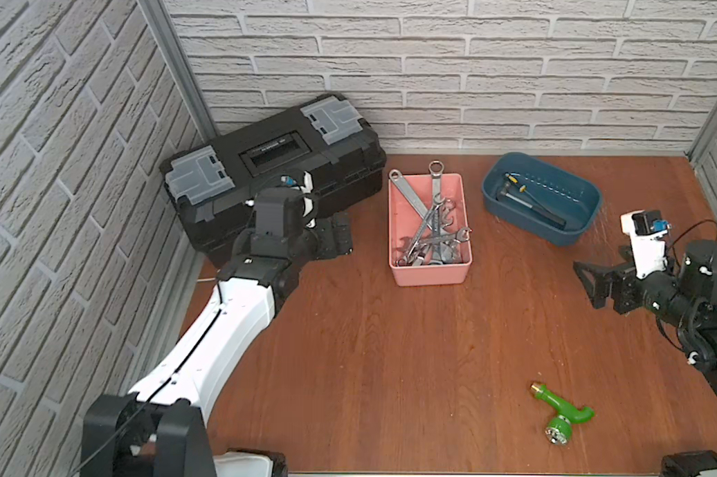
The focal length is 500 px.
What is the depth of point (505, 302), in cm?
97.5
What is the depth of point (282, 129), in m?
1.027
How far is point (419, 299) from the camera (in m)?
0.977
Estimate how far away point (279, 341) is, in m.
0.925
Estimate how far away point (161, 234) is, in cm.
102.3
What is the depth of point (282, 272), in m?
0.608
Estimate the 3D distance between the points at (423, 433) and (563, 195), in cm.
59.5
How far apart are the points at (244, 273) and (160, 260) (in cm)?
54.3
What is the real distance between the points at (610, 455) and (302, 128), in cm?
81.8
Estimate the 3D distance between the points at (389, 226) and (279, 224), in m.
0.363
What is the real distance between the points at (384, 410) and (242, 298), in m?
0.408
